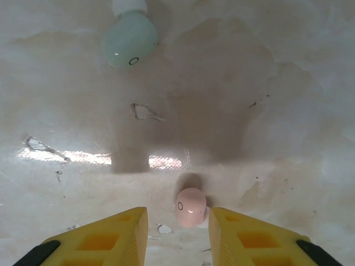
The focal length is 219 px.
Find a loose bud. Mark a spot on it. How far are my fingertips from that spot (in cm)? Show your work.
Where the fingertips would meet: pixel (178, 217), depth: about 9.3 cm
Loose bud: pixel (192, 206), depth: about 11.1 cm
Forward = object depth - fingertip depth = 11.1 - 9.3 = 1.8 cm
Right of the fingertips: about 0.7 cm
Down from the fingertips: about 0.1 cm
Straight-line distance = sqrt(forward^2 + right^2 + down^2) = sqrt(1.8^2 + 0.7^2 + 0.1^2) = 1.9 cm
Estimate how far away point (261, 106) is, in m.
0.104
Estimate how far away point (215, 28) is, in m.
0.089
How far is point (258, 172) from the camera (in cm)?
11.9
